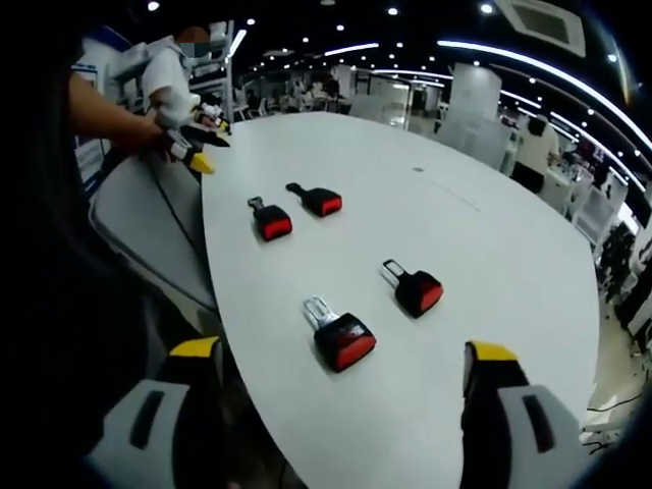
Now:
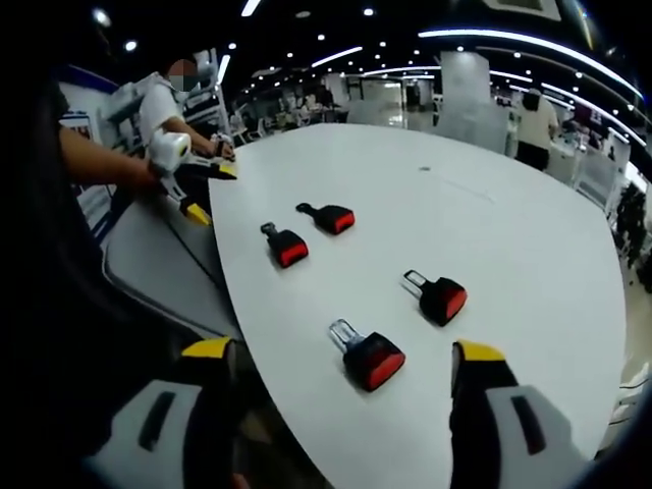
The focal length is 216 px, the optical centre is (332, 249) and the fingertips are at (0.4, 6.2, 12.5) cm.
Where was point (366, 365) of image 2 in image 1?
[336, 345]
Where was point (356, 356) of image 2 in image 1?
[326, 334]
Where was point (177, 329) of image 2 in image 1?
[153, 291]
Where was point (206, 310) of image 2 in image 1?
[183, 272]
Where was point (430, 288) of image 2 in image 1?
[407, 279]
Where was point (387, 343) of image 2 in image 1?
[360, 325]
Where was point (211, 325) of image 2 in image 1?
[186, 287]
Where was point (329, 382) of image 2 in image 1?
[298, 359]
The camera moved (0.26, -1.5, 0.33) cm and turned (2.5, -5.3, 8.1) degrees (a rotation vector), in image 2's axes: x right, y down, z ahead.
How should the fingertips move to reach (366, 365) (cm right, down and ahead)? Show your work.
In image 1: (336, 345)
Lens distortion: too large to triangulate
Estimated depth ≈ 17.8 cm
Right of the camera ≈ 3.1 cm
Down from the camera ≈ 10.8 cm
Offset = (right, down, depth) - fingertips = (3.1, 10.8, 17.8) - (0.4, 6.2, 12.5) = (2.7, 4.6, 5.3) cm
Is that point where the fingertips would close? no
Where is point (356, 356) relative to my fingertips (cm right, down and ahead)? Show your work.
In image 1: (326, 334)
Lens distortion: too large to triangulate
Estimated depth ≈ 19.0 cm
Right of the camera ≈ 2.2 cm
Down from the camera ≈ 10.3 cm
Offset = (right, down, depth) - fingertips = (2.2, 10.3, 19.0) - (0.4, 6.2, 12.5) = (1.8, 4.1, 6.5) cm
Is that point where the fingertips would close? no
